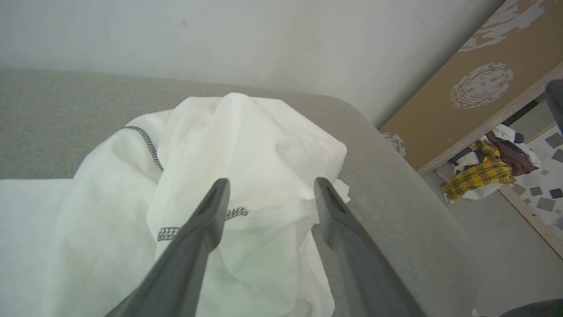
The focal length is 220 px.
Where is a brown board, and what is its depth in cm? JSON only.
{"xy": [484, 88], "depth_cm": 69.4}
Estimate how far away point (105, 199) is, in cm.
16.7
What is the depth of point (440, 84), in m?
0.80
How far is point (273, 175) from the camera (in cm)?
14.2
